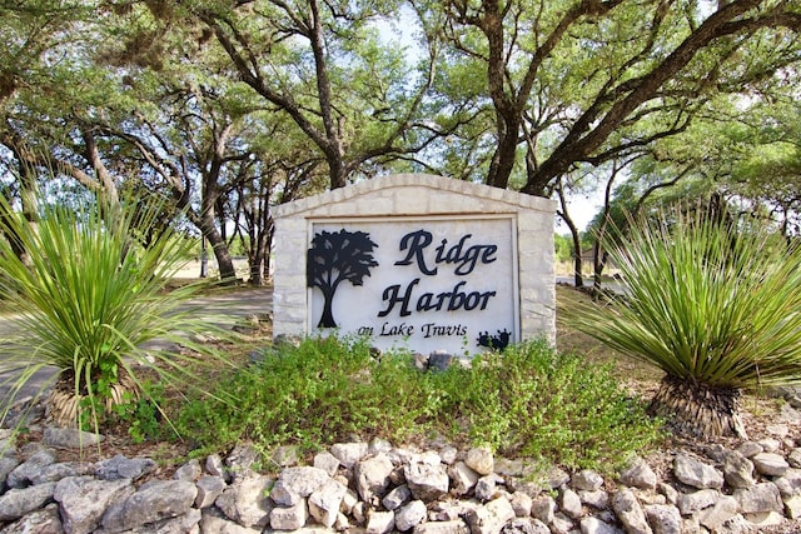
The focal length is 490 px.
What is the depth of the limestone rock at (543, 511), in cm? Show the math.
Endpoints: (545, 494), (545, 524)
True size ≈ 15.9 cm
Apparent size = 524 − 494 = 30 px
Depth = focal length × true size ÷ apparent size = 490 × 15.9 ÷ 30 = 259.7 cm
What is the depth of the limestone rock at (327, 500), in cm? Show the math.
Endpoints: (337, 480), (316, 522)
True size ≈ 24.7 cm
Apparent size = √((337 − 316)² + (522 − 480)²) = 47 px
Depth = focal length × true size ÷ apparent size = 490 × 24.7 ÷ 47 = 257.5 cm
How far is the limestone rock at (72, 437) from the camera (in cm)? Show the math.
Endpoints: (42, 434), (102, 441)
True size ≈ 36.7 cm
Apparent size = √((102 − 42)² + (441 − 434)²) = 60 px
Depth = focal length × true size ÷ apparent size = 490 × 36.7 ÷ 60 = 299.7 cm
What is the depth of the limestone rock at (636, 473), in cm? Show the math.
Endpoints: (619, 476), (657, 476)
True size ≈ 21.5 cm
Apparent size = 657 − 619 = 38 px
Depth = focal length × true size ÷ apparent size = 490 × 21.5 ÷ 38 = 277.2 cm
